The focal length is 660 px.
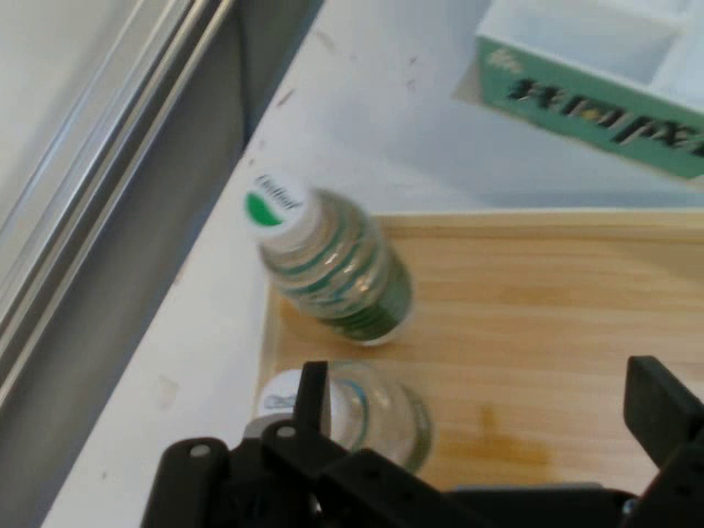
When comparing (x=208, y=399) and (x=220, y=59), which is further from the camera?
(x=220, y=59)

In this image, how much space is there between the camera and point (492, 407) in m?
0.413

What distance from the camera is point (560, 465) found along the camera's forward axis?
39.3cm

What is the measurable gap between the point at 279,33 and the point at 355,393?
2.228ft

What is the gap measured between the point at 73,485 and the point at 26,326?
0.128m

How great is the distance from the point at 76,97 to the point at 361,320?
346 millimetres

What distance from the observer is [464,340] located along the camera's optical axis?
43.0 cm

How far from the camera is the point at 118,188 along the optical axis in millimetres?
552

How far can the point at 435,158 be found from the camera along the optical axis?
0.473 meters

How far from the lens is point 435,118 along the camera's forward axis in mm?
482

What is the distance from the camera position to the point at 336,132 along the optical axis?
502mm

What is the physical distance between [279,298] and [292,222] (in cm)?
20.9

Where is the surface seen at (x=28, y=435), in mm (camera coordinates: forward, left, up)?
(573, 277, -147)

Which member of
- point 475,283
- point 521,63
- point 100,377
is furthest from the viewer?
point 100,377

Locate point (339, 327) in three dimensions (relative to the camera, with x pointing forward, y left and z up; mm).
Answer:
(377, 8, -36)

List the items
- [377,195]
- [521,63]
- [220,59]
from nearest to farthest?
[521,63], [377,195], [220,59]

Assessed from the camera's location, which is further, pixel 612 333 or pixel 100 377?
pixel 100 377

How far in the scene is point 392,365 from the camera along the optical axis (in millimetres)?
439

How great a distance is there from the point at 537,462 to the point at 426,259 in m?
0.146

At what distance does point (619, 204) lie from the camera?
0.428 metres

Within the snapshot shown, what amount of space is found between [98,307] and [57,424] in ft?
0.365

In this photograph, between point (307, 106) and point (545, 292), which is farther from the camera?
point (307, 106)

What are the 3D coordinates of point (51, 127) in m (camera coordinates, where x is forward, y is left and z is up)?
(0.544, 0.244, 0.111)
